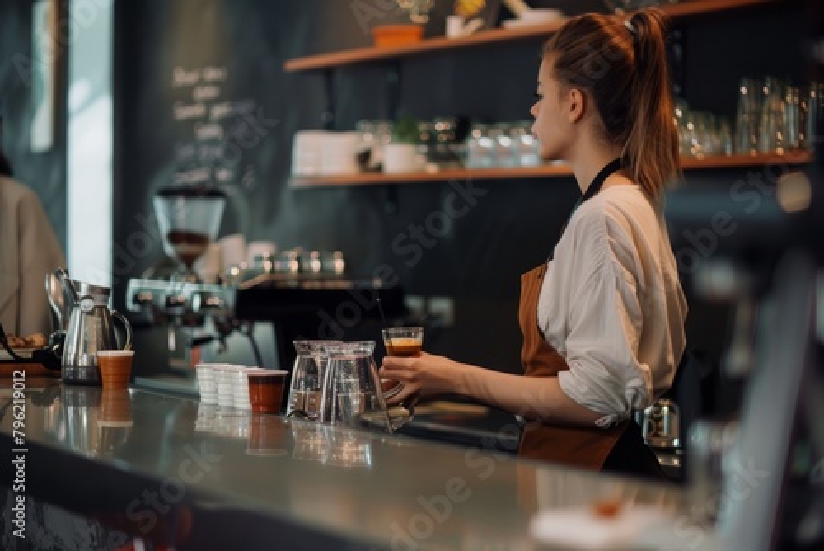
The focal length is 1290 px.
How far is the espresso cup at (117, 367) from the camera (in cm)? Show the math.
Edges: (115, 349), (115, 389)
Actual size: about 8.8 cm
Size in pixels = 389 - 349 = 40 px
Distance = focal length * actual size / size in pixels = 1290 * 8.8 / 40 = 283.8 cm
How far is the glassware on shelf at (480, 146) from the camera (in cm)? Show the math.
Edges: (480, 123), (479, 168)
Actual size: about 15.5 cm
Size in pixels = sqrt((480 - 479)^2 + (168 - 123)^2) = 45 px
Distance = focal length * actual size / size in pixels = 1290 * 15.5 / 45 = 444.3 cm
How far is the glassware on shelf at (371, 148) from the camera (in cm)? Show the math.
Edges: (373, 120), (373, 171)
Actual size: about 19.6 cm
Size in pixels = 171 - 120 = 51 px
Distance = focal length * actual size / size in pixels = 1290 * 19.6 / 51 = 495.8 cm
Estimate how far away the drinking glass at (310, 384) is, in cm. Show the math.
Edges: (318, 340), (309, 419)
Actual size: about 14.5 cm
Size in pixels = sqrt((318 - 309)^2 + (419 - 340)^2) = 80 px
Distance = focal length * actual size / size in pixels = 1290 * 14.5 / 80 = 233.8 cm
